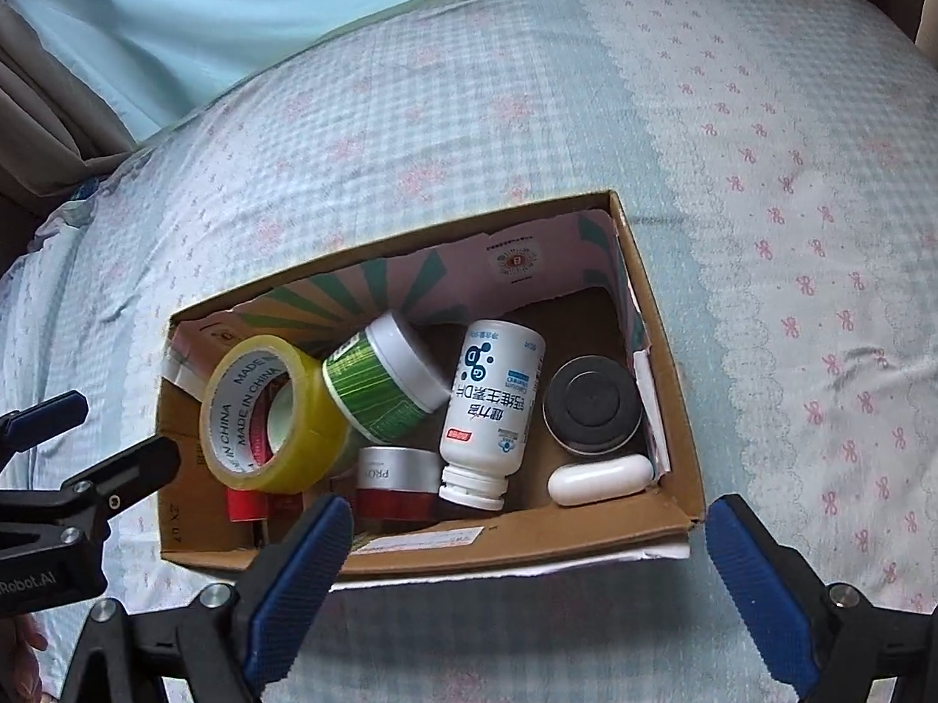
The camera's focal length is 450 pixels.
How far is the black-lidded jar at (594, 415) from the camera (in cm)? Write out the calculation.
Real size ≈ 5.4 cm
Edge pixels: (576, 357), (606, 454)
Apparent size = sqrt((606 - 576)^2 + (454 - 357)^2) = 102 px
Distance from the camera = focal length * real size / apparent size = 450 * 5.4 / 102 = 23.8 cm
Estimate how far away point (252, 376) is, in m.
0.260
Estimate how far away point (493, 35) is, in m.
0.407
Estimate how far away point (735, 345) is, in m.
0.276
